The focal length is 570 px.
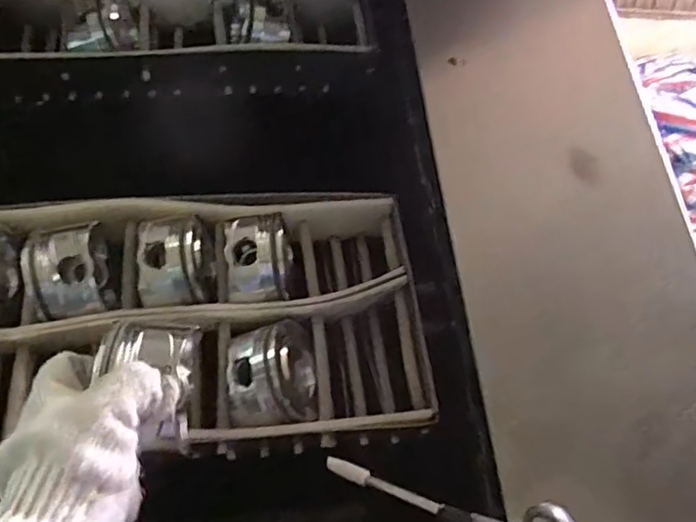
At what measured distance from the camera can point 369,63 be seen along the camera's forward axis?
2.092ft

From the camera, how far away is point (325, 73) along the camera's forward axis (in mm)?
658

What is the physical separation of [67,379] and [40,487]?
7.3 cm

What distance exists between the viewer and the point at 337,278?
1.878 feet

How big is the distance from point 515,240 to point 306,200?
200 millimetres

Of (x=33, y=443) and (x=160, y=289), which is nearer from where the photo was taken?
(x=33, y=443)

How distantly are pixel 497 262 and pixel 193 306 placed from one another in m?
0.282

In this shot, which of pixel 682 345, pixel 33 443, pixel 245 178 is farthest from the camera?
pixel 245 178

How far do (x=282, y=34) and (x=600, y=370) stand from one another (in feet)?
1.512

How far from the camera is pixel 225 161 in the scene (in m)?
0.688

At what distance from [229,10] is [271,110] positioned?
12.4 cm

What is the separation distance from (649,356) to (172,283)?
388mm

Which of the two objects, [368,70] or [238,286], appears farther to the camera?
[368,70]

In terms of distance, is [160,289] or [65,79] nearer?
[160,289]

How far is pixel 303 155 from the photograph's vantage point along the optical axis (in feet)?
2.228

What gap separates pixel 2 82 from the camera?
0.595 meters

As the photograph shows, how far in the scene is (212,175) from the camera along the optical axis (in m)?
0.698

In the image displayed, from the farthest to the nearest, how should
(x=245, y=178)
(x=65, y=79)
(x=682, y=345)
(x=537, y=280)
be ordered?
(x=245, y=178), (x=65, y=79), (x=537, y=280), (x=682, y=345)

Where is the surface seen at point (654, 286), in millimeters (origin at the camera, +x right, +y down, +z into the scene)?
(244, 21, 453)

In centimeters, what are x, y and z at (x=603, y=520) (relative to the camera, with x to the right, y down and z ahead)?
(21.9, 22.3, 48.8)

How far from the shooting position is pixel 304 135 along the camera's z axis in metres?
0.678

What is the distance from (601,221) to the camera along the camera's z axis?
478mm

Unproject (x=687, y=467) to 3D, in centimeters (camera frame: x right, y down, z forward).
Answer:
(25.3, 15.4, 42.4)
